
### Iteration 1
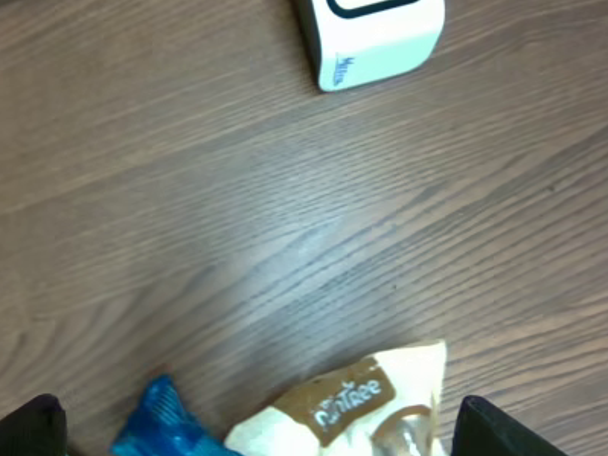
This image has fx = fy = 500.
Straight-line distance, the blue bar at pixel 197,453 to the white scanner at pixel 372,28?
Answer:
30.3 centimetres
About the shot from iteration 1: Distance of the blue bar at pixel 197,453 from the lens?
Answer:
30.8 centimetres

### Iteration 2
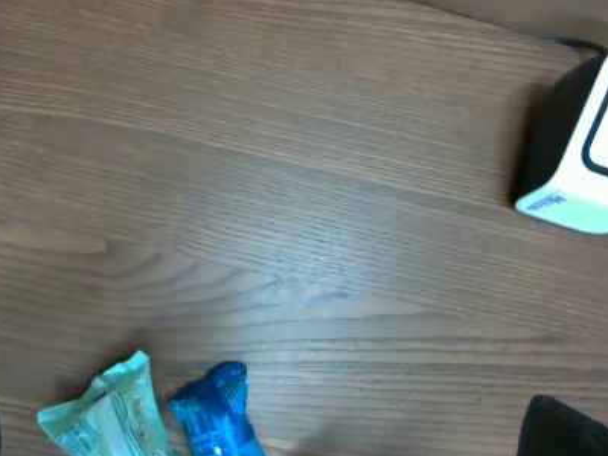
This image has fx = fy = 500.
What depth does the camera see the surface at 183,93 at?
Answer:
38.5 centimetres
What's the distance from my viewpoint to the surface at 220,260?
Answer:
37.2 centimetres
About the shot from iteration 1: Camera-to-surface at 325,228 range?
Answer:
37.8 centimetres
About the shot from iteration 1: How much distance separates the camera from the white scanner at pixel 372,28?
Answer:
34.2 centimetres
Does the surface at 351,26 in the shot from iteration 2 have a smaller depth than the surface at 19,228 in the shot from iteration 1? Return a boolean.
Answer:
false
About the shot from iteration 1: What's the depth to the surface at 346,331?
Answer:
36.7 centimetres
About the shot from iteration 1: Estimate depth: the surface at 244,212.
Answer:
37.4 centimetres
